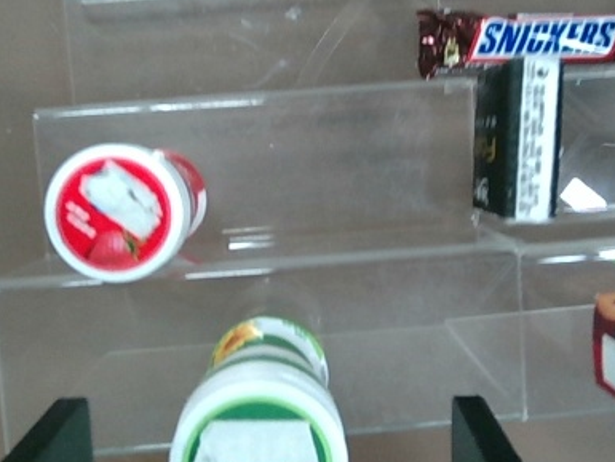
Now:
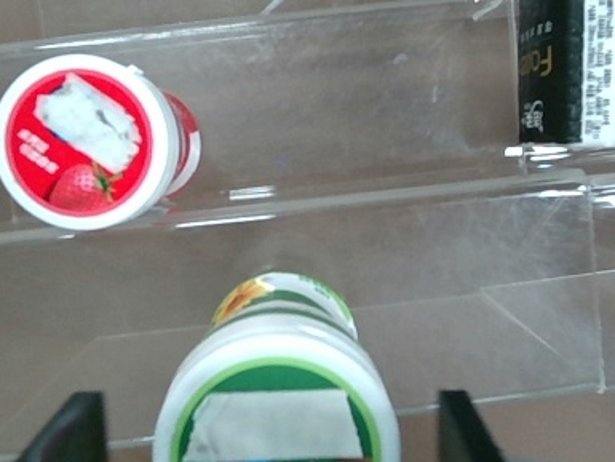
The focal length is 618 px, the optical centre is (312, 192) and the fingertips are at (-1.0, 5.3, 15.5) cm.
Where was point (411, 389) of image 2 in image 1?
[369, 411]
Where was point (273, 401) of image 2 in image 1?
[256, 428]
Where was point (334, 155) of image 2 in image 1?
[319, 212]
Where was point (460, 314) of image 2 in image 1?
[413, 354]
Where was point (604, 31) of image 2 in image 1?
[536, 130]
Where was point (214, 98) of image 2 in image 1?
[219, 160]
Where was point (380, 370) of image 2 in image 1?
[339, 401]
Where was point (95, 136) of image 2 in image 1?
[126, 210]
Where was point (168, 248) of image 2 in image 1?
[180, 291]
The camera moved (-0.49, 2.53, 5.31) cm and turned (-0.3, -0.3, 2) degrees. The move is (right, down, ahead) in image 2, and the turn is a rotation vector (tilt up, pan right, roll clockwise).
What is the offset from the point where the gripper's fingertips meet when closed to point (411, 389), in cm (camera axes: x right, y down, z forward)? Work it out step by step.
Match in image 1: (369, 411)
Lens distortion: small
Corrected for the turn = (369, 411) rotated by (0.3, 0.3, -2) degrees = (380, 405)
Disparity in x = 380 - 411 = -31 px
Pixels from centre = 380 - 312 = 68 px
Depth = (focal length * move right - pixels from centre * move ahead) / disparity = (618 * (-0.49) - 68 * 5.31) / (-31) = (-302.82 - 361.08) / (-31) = -663.9 / (-31) = 21.4 cm
Right of the camera = (x - centre x) * depth / focal length = (411 - 312) * 21.4 / 618 = 3.4 cm
Down from the camera = (y - centre y) * depth / focal length = (389 - 192) * 21.4 / 618 = 6.8 cm
Offset = (right, down, depth) - fingertips = (3.4, 6.8, 21.4) - (-1.0, 5.3, 15.5) = (4.4, 1.5, 5.9) cm
Between the fingers? no
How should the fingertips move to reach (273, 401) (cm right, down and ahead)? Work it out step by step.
Match in image 1: (256, 428)
Lens distortion: small
Corrected for the turn = (256, 428) rotated by (0.3, 0.3, -2) degrees = (268, 426)
Disparity in y = 426 - 401 = 25 px
Pixels from centre = 426 - 192 = 234 px
Depth = (focal length * move down - pixels from centre * move ahead) / disparity = (618 * 2.53 - 234 * 5.31) / 25 = (1563.54 - 1242.54) / 25 = 321 / 25 = 12.8 cm
Right of the camera = (x - centre x) * depth / focal length = (273 - 312) * 12.8 / 618 = -0.8 cm
Down from the camera = (y - centre y) * depth / focal length = (401 - 192) * 12.8 / 618 = 4.3 cm
Offset = (right, down, depth) - fingertips = (-0.8, 4.3, 12.8) - (-1.0, 5.3, 15.5) = (0.2, -1.0, -2.7) cm
Between the fingers? maybe
